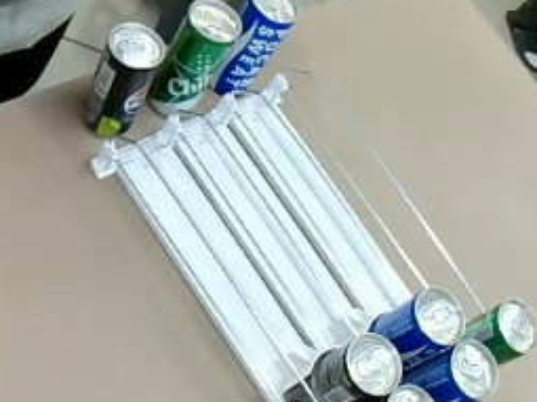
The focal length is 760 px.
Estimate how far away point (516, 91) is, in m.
1.02
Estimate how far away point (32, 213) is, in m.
0.68
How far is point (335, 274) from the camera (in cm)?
76.3
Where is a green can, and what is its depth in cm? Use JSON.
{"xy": [209, 30], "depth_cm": 66.8}
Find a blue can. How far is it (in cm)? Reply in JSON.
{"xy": [424, 325], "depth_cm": 60.0}
